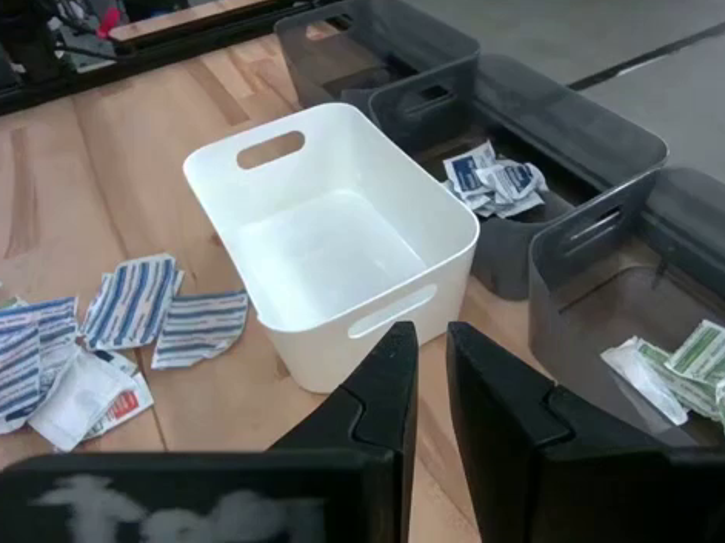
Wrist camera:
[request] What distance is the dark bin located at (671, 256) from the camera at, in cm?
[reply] ~35 cm
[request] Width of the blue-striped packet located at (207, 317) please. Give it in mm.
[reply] ~57 mm
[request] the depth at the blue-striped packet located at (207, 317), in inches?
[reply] ~14 in
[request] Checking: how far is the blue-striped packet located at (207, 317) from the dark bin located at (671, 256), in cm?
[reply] ~33 cm
